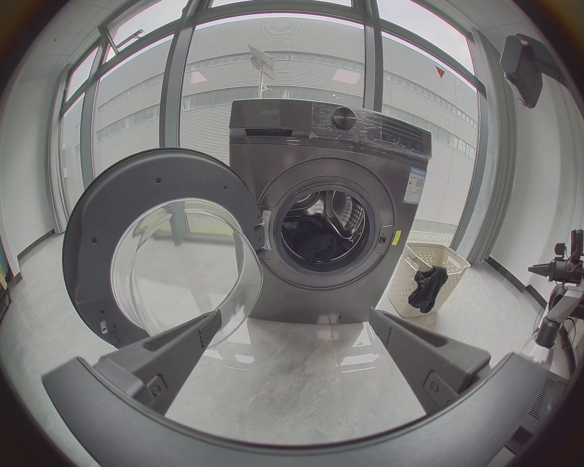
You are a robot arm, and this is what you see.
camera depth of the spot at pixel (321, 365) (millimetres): 496
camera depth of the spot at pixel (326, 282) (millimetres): 555
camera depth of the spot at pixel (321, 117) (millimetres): 332
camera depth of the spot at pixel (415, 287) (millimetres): 614
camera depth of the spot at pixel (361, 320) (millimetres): 654
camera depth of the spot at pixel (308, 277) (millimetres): 544
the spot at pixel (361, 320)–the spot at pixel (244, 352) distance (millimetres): 540
